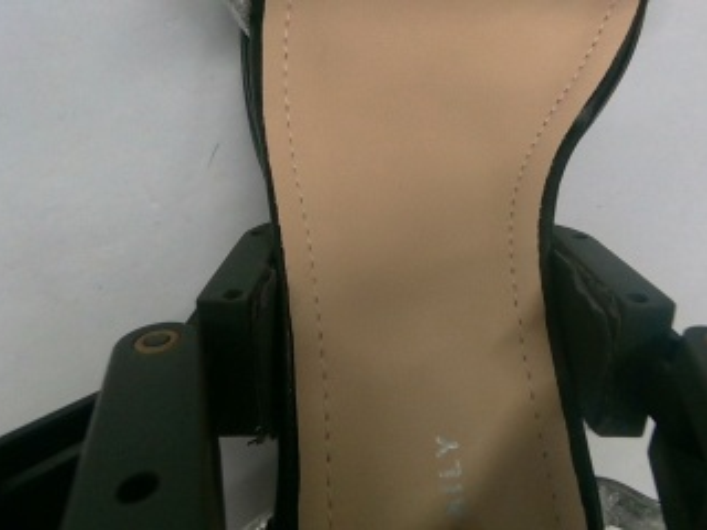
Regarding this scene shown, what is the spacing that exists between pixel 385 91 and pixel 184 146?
4.6 cm

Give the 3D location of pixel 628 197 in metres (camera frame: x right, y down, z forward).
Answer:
(0.074, -0.018, 0.124)

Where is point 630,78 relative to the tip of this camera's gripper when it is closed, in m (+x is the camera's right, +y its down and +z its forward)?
(0.062, -0.045, 0.014)

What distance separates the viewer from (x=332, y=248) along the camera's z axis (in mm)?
85

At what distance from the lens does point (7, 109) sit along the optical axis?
98 mm

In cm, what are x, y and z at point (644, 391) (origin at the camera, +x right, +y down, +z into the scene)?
(4.6, 2.0, 7.3)

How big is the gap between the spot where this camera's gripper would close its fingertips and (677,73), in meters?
0.09

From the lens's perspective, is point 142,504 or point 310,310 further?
point 310,310

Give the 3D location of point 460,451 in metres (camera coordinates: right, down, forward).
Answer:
(0.018, 0.032, 0.081)

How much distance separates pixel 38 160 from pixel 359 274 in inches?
2.72

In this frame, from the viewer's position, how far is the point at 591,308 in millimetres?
76

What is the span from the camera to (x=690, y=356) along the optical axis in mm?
64

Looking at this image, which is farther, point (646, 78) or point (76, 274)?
point (646, 78)

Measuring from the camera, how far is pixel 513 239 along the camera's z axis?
8.6cm

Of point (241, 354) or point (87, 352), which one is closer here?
point (241, 354)

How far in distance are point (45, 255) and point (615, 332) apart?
0.11m

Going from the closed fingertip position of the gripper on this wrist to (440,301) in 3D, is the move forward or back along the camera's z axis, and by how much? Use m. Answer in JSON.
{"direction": "back", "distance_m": 0.022}

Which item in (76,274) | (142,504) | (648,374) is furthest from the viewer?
(76,274)

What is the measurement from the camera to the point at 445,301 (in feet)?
0.28

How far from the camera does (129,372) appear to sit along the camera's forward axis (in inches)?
2.62

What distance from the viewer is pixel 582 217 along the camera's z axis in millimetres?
122

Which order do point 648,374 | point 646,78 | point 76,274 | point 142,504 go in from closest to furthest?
1. point 142,504
2. point 648,374
3. point 76,274
4. point 646,78

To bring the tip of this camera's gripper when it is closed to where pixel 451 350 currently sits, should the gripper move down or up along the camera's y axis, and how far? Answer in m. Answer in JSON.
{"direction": "down", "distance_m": 0.020}

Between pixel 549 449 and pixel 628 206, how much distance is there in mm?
76

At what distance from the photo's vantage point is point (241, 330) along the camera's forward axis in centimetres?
7.4

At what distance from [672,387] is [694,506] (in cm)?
1.6
